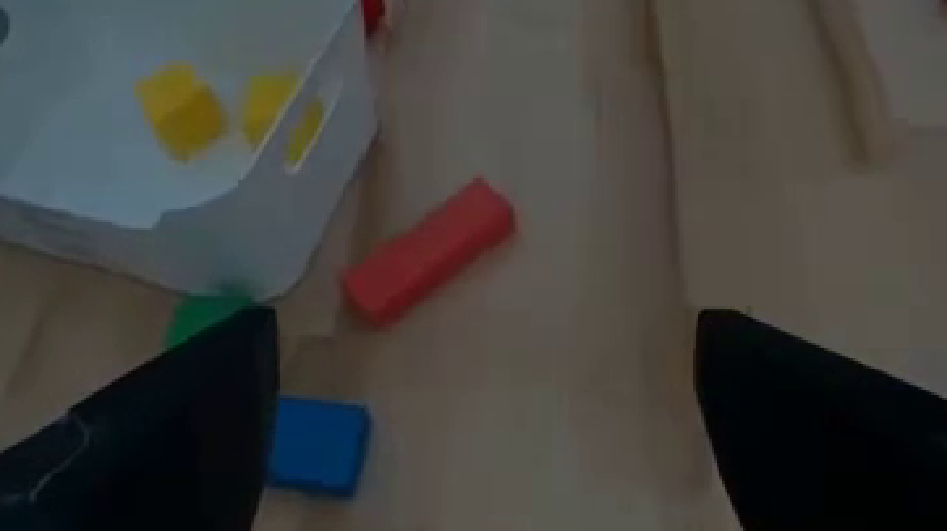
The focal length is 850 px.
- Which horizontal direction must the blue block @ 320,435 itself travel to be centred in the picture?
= right
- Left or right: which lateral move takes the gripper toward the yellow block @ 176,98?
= left
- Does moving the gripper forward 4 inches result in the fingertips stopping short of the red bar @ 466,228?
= Yes.
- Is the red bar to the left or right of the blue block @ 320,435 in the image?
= right
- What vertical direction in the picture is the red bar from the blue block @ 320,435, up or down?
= up
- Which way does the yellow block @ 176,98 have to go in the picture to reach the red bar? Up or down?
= down
